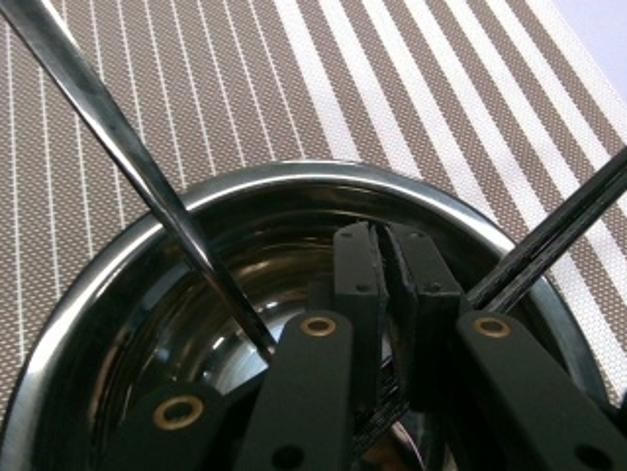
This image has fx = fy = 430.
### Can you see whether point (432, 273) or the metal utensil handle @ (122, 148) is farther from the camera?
metal utensil handle @ (122, 148)

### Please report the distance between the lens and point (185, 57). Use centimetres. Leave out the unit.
20.7

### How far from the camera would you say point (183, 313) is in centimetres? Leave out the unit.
12.8

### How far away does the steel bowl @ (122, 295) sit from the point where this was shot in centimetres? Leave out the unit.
11.1

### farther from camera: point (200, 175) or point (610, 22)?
point (610, 22)

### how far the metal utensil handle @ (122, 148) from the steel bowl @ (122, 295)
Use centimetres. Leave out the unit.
3.7

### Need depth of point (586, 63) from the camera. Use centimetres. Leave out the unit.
21.1

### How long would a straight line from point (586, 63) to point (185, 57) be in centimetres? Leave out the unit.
20.3

